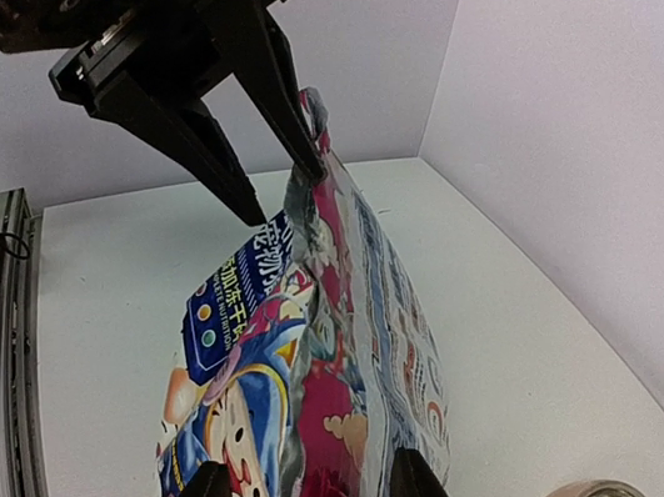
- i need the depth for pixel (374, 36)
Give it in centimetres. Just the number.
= 66
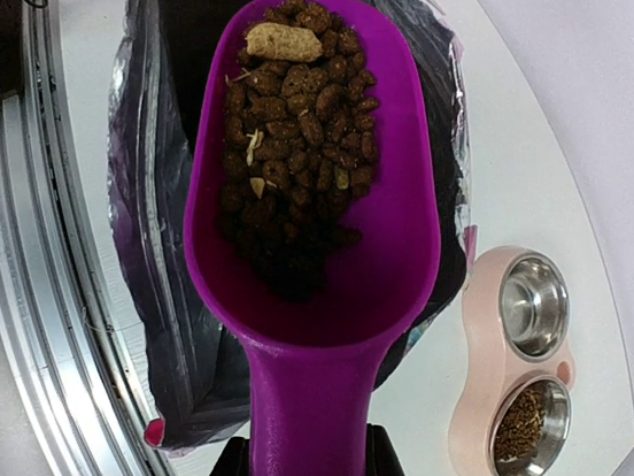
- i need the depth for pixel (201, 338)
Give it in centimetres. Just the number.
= 13
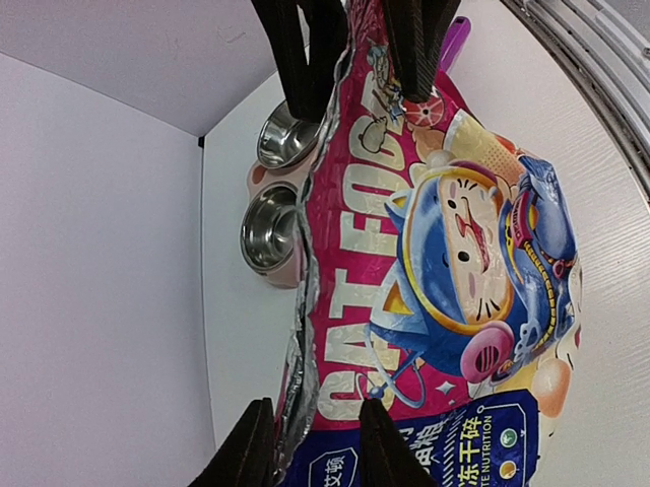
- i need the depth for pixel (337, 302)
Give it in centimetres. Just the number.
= 13
